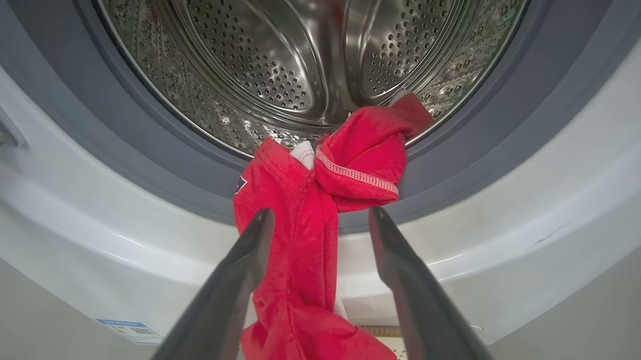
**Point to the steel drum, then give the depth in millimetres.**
column 261, row 64, 436 mm

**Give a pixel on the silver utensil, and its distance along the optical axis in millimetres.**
No silver utensil in view

